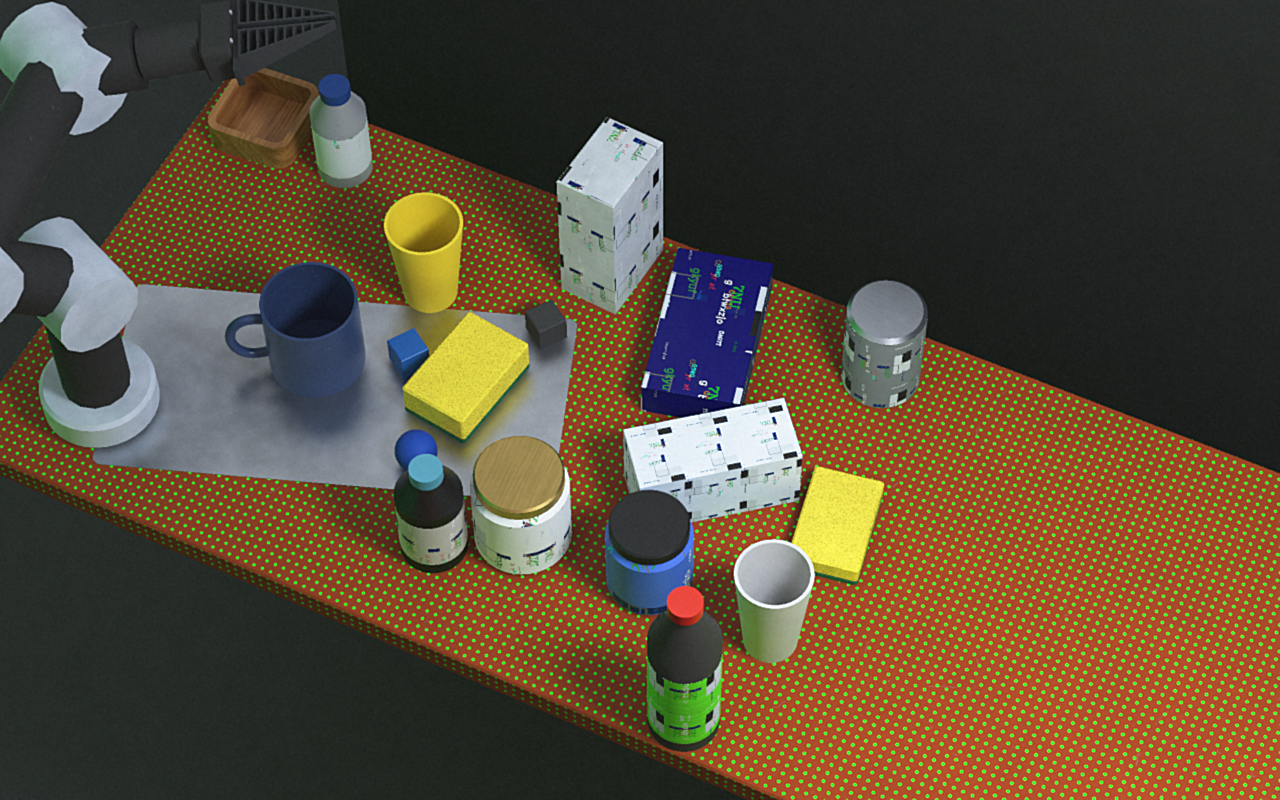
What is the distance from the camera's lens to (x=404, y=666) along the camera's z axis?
140.95 inches

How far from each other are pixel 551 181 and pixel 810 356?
59.6 centimetres

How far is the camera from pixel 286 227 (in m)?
2.924

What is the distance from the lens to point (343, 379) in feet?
9.188

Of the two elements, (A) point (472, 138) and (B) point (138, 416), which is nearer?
(B) point (138, 416)

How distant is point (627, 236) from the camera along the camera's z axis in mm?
2794

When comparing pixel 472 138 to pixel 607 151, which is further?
pixel 472 138

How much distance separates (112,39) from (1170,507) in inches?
41.22

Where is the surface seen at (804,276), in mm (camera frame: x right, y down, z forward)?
(179, -134, 3248)

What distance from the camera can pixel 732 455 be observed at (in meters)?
2.678

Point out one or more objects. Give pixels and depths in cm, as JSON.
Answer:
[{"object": "cup", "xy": [426, 249], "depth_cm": 286.6}, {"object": "sponge", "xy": [466, 377], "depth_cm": 277.4}]

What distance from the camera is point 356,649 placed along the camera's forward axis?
359.4 centimetres

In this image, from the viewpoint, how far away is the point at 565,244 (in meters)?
2.815

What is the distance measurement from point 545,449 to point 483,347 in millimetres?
184

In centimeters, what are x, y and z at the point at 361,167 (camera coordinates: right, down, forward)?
(-27.4, -22.9, 293.7)

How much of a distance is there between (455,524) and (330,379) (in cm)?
22.8

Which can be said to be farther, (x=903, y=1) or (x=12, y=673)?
(x=12, y=673)

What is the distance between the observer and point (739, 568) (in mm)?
2576
